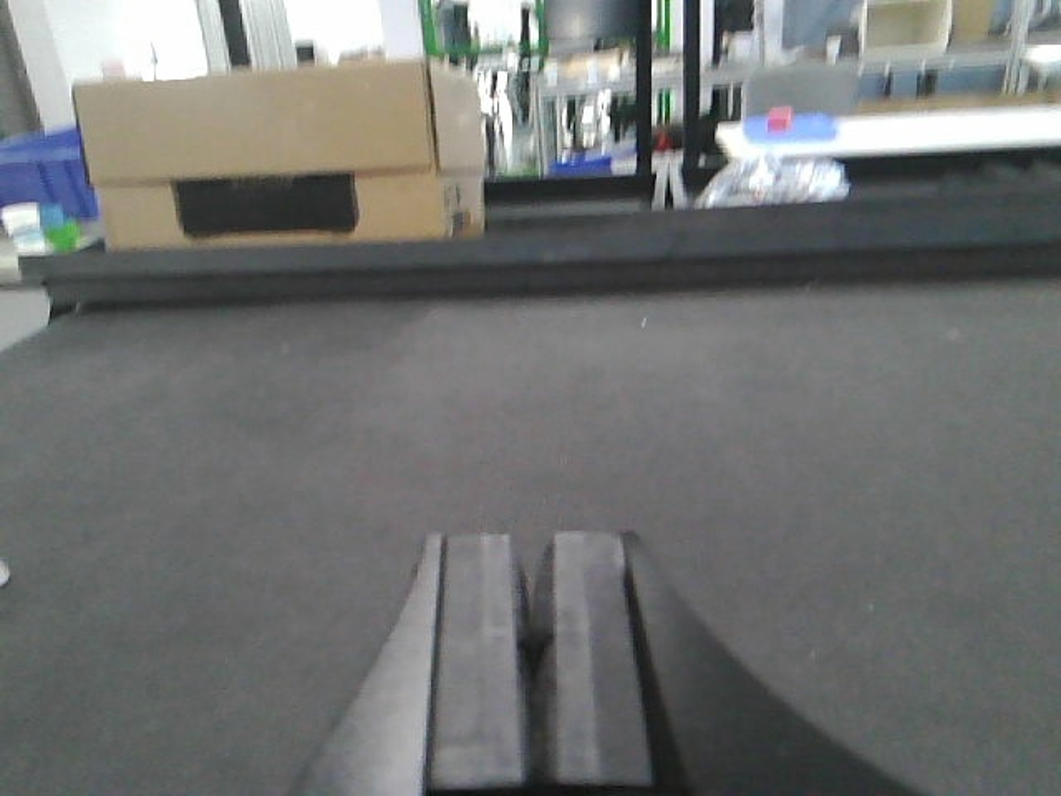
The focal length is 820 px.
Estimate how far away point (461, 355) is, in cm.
87.1
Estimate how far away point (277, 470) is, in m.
0.67
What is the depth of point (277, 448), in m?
0.71
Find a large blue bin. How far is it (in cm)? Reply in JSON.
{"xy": [42, 165], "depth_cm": 178.8}
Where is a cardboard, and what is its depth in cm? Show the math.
Pixel: (219, 158)
Endpoints: (88, 167), (482, 145)
Apparent size = √((482 − 88)² + (167 − 145)²) = 395 px
True size ≈ 52.5 cm
Distance from the camera = focal length × true size ÷ apparent size = 820 × 52.5 ÷ 395 = 109.0 cm
